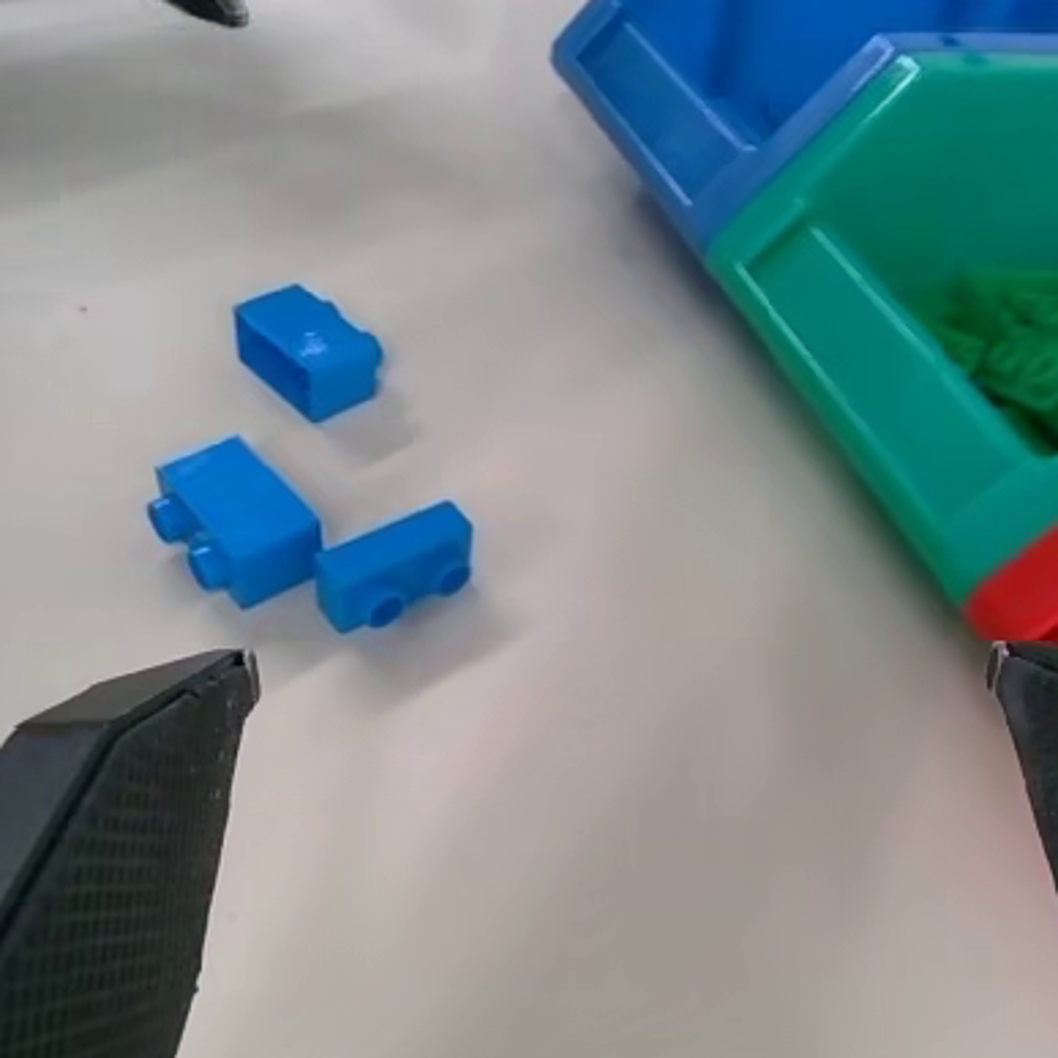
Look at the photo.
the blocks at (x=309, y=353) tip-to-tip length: 36 mm.
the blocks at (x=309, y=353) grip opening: 26 mm.
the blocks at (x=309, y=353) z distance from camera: 250 mm.
